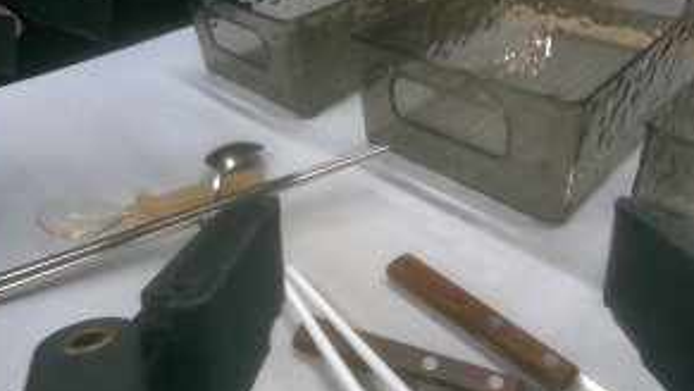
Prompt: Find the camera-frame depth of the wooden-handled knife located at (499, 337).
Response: 21.1 cm

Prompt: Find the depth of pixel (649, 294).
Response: 8.2 cm

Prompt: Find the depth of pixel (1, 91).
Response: 49.3 cm

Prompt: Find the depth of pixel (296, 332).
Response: 22.9 cm

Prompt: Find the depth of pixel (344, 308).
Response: 24.9 cm

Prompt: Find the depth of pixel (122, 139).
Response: 40.3 cm

